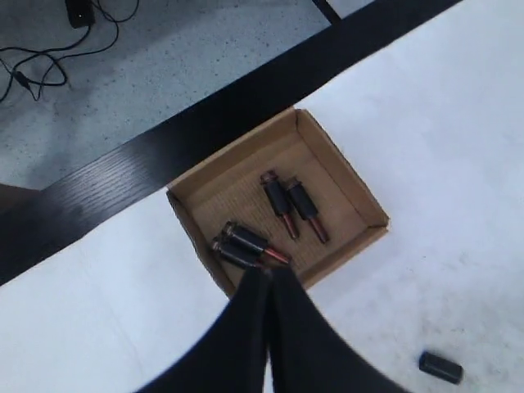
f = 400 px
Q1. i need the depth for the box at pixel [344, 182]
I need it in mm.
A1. 408 millimetres

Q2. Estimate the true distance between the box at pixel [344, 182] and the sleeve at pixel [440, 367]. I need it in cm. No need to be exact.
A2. 19 centimetres

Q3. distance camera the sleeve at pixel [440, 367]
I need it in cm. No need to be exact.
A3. 37 centimetres

